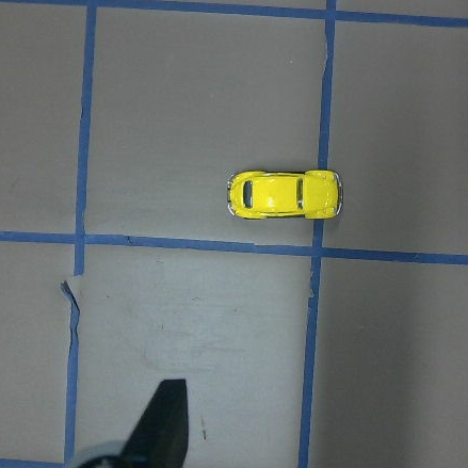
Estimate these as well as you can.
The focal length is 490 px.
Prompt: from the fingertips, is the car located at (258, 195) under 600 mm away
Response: Yep

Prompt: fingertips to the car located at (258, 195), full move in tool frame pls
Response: Left: 48 mm, up: 42 mm, forward: 316 mm

